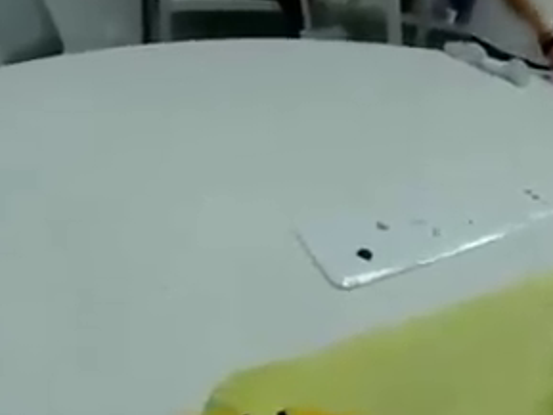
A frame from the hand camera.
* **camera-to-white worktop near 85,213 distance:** 25.1 cm
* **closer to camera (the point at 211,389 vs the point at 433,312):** the point at 211,389
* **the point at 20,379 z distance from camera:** 14.6 cm
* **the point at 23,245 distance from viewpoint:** 21.8 cm
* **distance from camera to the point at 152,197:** 27.3 cm
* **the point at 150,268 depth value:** 21.7 cm
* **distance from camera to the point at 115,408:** 14.6 cm
